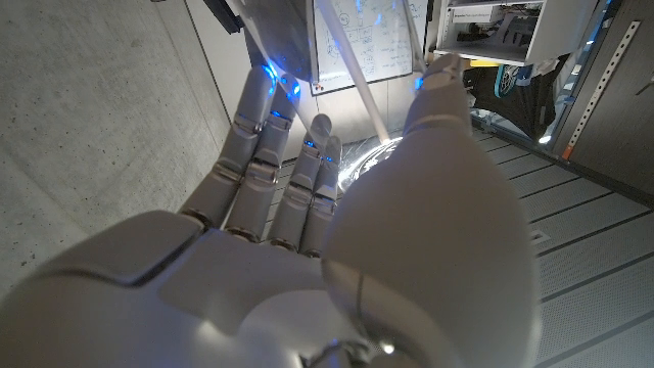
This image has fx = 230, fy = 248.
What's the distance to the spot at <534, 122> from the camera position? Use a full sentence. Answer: The spot at <534, 122> appears at a camera distance of 200.0 centimeters.
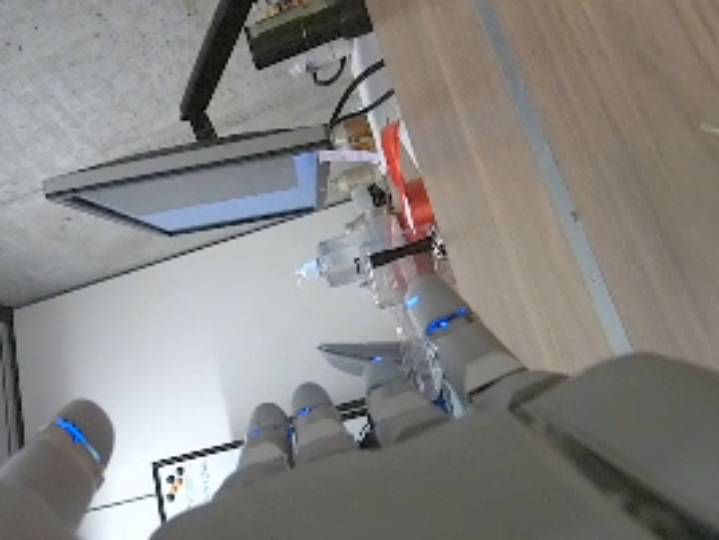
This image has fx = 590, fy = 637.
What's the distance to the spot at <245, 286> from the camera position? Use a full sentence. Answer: The spot at <245, 286> appears at a camera distance of 240.9 centimeters.
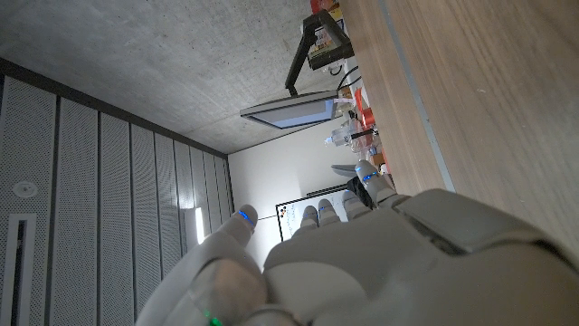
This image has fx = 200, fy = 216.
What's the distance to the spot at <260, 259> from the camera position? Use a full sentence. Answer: The spot at <260, 259> appears at a camera distance of 233.9 centimeters.
